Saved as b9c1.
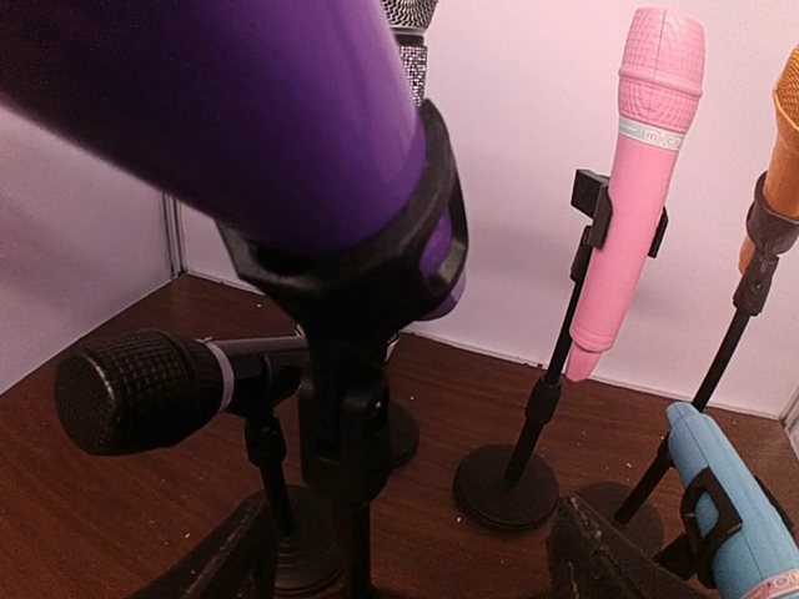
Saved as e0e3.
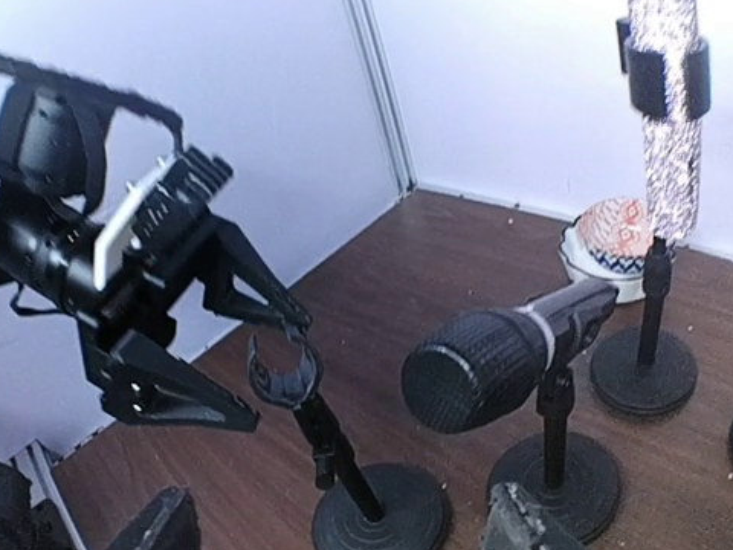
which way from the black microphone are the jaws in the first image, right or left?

right

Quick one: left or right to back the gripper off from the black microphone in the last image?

left

